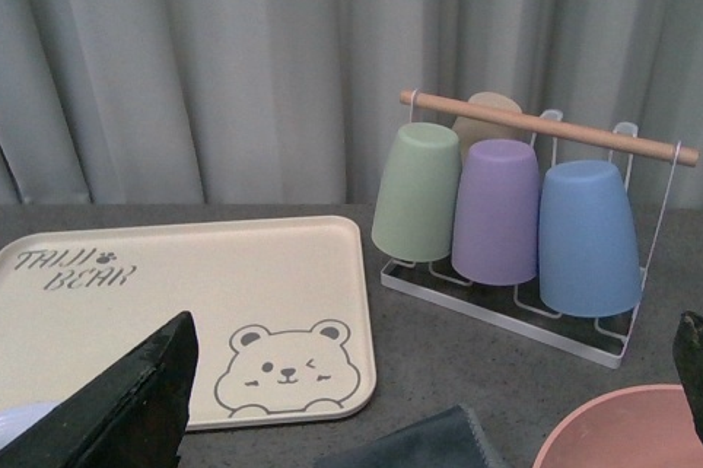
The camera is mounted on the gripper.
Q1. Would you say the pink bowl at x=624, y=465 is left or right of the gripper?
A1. right

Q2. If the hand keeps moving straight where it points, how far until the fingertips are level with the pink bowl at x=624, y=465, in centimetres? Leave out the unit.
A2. 14.2

